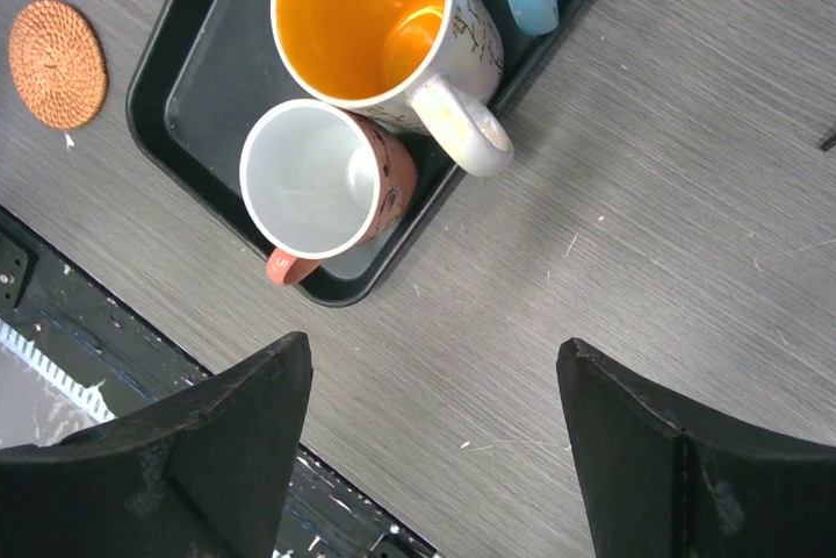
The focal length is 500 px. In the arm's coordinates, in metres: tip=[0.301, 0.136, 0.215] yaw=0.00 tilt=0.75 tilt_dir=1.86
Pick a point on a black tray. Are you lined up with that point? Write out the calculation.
Black tray: pixel (211, 78)
Going straight down, the gripper lands at: (516, 264)
Gap right in the picture ≈ -0.233 m
Gap up in the picture ≈ 0.136 m
Picture right, in the arm's axes = (cos(yaw), sin(yaw)) = (cos(0.00), sin(0.00)) = (1.000, 0.000)
Picture up, in the arm's axes = (-sin(yaw), cos(yaw)) = (0.000, 1.000)
Move = gap right * picture right + gap up * picture up = -0.233 * (1.000, 0.000) + 0.136 * (0.000, 1.000) = (-0.233, 0.136) m
Target = tip + move = (0.301, 0.136) + (-0.233, 0.136) = (0.068, 0.272) m
Length of the move = sqrt((-0.233)^2 + 0.136^2) = 0.270 m
Lined up (within 0.02 m)? 0.270 >= 0.02, so no
